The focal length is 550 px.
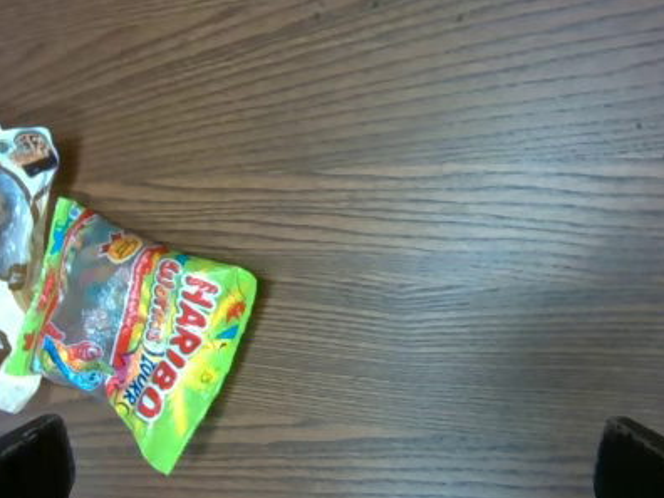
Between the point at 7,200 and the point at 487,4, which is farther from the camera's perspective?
the point at 7,200

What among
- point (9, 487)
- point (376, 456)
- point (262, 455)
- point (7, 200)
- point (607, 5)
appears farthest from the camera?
point (7, 200)

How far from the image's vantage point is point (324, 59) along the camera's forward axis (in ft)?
1.171

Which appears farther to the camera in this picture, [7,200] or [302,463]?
[7,200]

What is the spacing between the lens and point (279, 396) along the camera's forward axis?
36.7 centimetres

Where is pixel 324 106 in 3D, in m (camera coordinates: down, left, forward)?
(-0.094, 0.005, 0.357)

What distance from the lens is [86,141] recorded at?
42.8cm

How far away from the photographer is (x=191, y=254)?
15.41 inches

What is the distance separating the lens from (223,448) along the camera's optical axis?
381 millimetres

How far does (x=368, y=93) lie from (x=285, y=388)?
0.659ft

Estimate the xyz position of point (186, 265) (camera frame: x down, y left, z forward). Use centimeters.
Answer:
(1.1, 9.8, 36.8)

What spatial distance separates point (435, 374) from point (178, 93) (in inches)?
10.53

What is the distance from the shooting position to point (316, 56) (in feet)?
1.179

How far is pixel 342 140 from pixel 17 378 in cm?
31.7

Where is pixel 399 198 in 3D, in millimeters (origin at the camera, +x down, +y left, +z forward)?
(-31, -42, 339)

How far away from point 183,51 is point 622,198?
12.17 inches

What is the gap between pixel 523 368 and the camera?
31.2 centimetres

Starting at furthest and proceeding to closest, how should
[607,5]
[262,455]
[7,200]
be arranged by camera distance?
[7,200] → [262,455] → [607,5]

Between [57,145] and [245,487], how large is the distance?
0.998 feet

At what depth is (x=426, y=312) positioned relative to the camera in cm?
33.2

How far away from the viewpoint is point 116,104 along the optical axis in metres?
0.418

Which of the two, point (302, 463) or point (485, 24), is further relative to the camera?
point (302, 463)

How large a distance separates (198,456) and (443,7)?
34.4cm
